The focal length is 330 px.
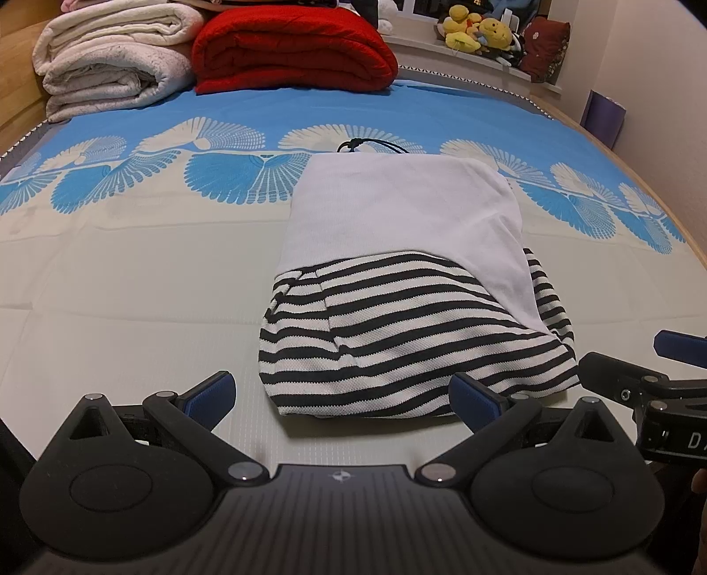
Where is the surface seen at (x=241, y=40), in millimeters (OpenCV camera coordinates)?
(-263, -644, 617)

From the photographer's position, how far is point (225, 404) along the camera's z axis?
0.13m

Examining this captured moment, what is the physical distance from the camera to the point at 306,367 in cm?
21.4

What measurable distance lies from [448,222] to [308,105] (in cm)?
56.4

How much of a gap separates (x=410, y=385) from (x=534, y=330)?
144mm

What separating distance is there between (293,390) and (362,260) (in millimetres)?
115

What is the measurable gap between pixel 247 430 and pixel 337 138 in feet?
1.73

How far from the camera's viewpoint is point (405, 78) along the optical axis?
3.261 feet

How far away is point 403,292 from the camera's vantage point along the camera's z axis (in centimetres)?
24.4

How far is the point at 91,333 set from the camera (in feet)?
0.82

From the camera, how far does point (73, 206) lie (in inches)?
14.74

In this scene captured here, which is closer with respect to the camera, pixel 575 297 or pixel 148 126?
pixel 575 297

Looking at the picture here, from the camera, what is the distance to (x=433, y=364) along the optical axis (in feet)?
0.73

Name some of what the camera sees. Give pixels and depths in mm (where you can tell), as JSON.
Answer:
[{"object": "red blanket", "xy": [291, 48], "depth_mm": 662}, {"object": "bed sheet", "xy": [132, 288], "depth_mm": 293}, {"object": "black drawstring", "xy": [355, 143]}]

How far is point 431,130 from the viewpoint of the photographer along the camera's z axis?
658 millimetres

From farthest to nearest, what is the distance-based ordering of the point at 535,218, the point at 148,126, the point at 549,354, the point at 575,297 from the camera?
the point at 148,126
the point at 535,218
the point at 575,297
the point at 549,354

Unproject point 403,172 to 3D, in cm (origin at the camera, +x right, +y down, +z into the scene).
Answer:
(6.1, -12.7, 32.1)

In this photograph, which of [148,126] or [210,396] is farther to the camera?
[148,126]
